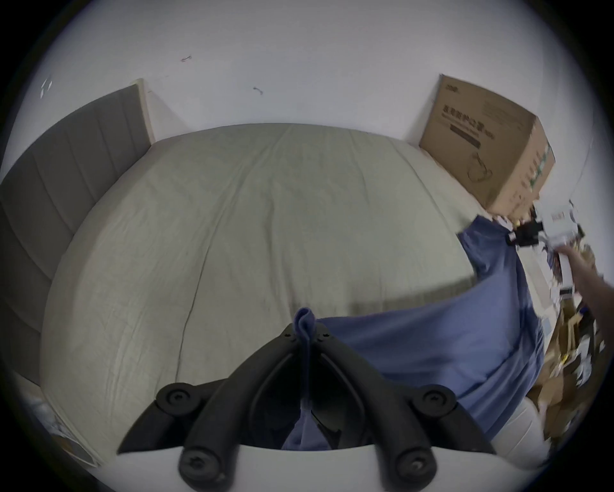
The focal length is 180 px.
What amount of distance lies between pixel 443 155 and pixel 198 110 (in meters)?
1.238

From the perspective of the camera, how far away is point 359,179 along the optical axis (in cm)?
43.0

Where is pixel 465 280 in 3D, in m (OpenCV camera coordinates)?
(0.312, 0.067, 0.266)

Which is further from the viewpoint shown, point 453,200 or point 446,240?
point 453,200

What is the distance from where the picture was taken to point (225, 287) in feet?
0.729

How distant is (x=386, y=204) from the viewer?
1.230ft

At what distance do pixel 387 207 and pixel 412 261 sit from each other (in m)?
0.142

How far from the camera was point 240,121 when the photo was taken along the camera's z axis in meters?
0.696

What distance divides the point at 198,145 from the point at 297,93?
1.614 ft

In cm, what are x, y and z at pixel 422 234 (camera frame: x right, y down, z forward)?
(23.9, -2.4, 32.8)

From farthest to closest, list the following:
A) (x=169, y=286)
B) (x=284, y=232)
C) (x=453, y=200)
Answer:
(x=453, y=200), (x=284, y=232), (x=169, y=286)

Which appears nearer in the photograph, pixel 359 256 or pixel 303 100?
pixel 359 256

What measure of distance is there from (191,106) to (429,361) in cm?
114.9

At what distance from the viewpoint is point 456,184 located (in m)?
0.588

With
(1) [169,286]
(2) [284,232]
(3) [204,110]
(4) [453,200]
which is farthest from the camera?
(3) [204,110]

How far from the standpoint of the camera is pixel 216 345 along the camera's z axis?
175 millimetres

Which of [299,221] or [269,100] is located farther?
[269,100]

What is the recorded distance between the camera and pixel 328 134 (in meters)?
0.658

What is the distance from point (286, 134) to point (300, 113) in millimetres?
231

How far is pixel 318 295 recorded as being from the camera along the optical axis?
23.0 centimetres

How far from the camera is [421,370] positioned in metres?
0.163

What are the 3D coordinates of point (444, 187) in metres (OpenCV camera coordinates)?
(0.502, -0.215, 0.516)

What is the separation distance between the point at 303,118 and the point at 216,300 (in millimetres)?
867
